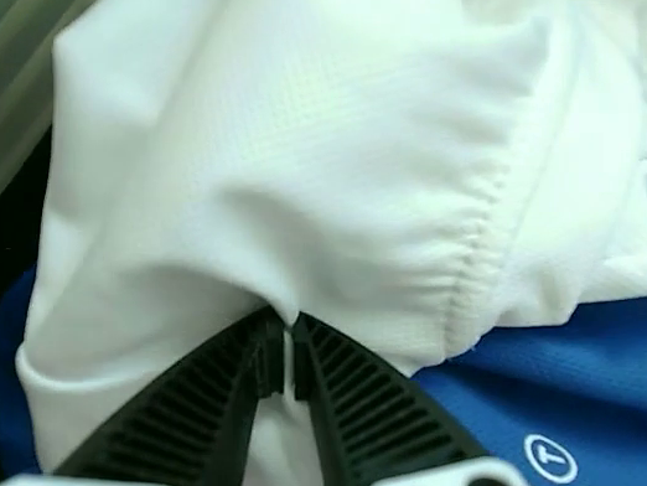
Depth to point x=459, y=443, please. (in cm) roughly 9 cm
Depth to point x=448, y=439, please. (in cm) roughly 10 cm
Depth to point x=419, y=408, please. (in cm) roughly 10 cm
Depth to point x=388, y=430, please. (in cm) roughly 10 cm
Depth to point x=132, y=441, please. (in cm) roughly 10 cm
